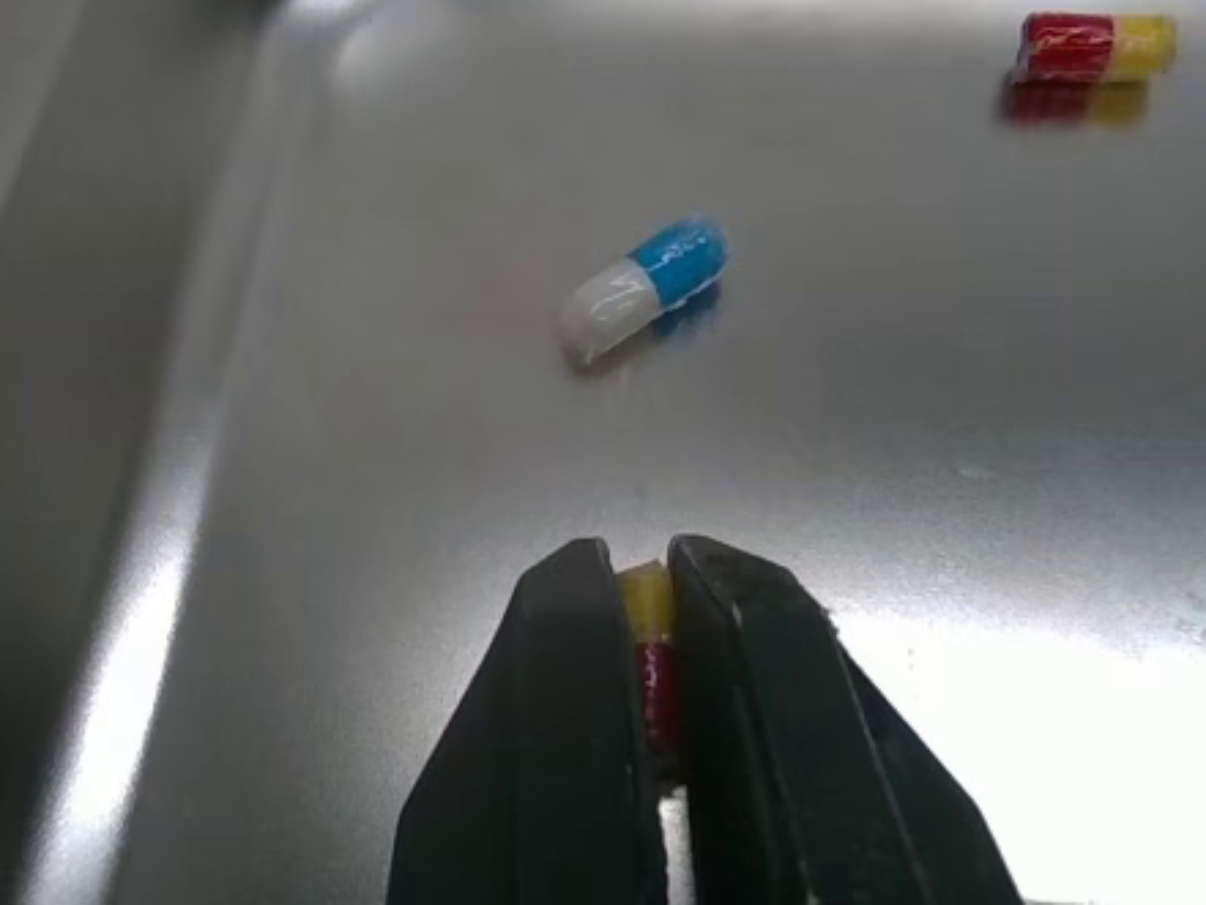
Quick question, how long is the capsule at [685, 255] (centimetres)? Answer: about 2.1 centimeters
